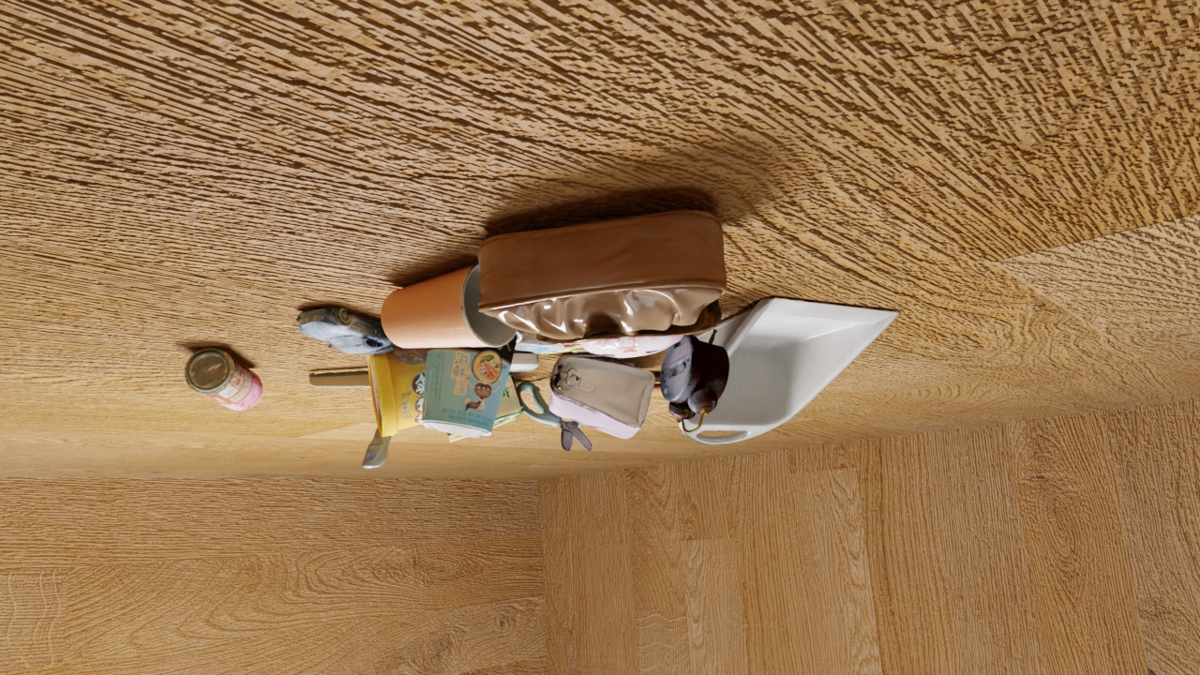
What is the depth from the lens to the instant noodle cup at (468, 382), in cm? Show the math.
Opposite edges: (467, 348), (467, 436)
Real size across the line of sight ≈ 9.9 cm
Apparent size = 436 − 348 = 88 px
Focal length ≈ 860 px
Depth = focal length × real size ÷ apparent size = 860 × 9.9 ÷ 88 = 96.8 cm
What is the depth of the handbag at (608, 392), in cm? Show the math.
Opposite edges: (550, 382), (649, 407)
Real size across the line of sight ≈ 14.9 cm
Apparent size = √((649 − 550)² + (407 − 382)²) = 102 px
Depth = focal length × real size ÷ apparent size = 860 × 14.9 ÷ 102 = 125.6 cm
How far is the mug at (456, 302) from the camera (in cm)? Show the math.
Opposite edges: (383, 330), (515, 330)
Real size across the line of sight ≈ 12.4 cm
Apparent size = 515 − 383 = 132 px
Depth = focal length × real size ÷ apparent size = 860 × 12.4 ÷ 132 = 80.8 cm
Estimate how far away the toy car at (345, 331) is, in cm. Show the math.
Opposite edges: (299, 313), (393, 349)
Real size across the line of sight ≈ 10.9 cm
Apparent size = √((393 − 299)² + (349 − 313)²) = 101 px
Depth = focal length × real size ÷ apparent size = 860 × 10.9 ÷ 101 = 92.8 cm
